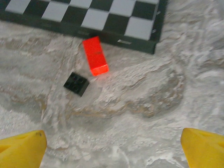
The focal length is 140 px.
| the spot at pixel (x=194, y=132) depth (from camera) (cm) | 8.2 |
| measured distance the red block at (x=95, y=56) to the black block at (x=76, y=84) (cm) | 5.7 |
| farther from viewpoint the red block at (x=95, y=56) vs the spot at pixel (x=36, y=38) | spot at pixel (x=36, y=38) |
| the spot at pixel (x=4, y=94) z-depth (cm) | 25.3 |
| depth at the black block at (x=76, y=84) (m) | 0.231 |
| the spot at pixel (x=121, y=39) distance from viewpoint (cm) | 24.0 |
